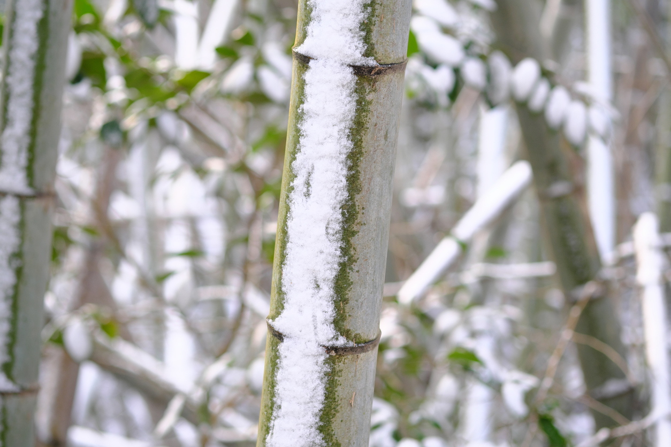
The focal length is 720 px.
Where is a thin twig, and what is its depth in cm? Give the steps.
Location: (565, 338)
Edges: (536, 402), (592, 280)
Span in pixels = √((592 - 536)² + (402 - 280)²) = 134 px
Actual span ≈ 28.0 cm
Depth = focal length × actual span / span in pixels = 720 × 28.0 / 134 = 150.4 cm
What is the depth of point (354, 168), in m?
0.835
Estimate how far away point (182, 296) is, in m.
1.694
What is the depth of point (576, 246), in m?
1.649
